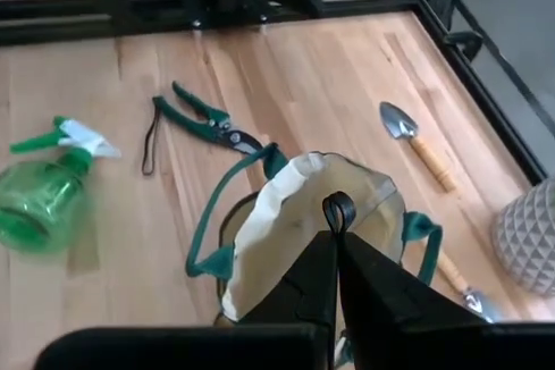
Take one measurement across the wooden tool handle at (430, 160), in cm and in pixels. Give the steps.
Physical size ≈ 9.4 cm
Endpoints: (413, 138), (454, 189)
Size in the image = √((454 − 413)² + (189 − 138)²) = 65 px
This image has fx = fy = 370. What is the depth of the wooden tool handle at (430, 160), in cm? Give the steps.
Distance from the camera = focal length × physical size ÷ size in the image = 370 × 9.4 ÷ 65 = 53.5 cm
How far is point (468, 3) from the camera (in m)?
2.365
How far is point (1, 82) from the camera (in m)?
0.472
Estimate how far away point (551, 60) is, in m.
2.235
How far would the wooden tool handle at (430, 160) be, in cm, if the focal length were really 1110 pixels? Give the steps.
Distance from the camera = focal length × physical size ÷ size in the image = 1110 × 9.4 ÷ 65 = 160.5 cm
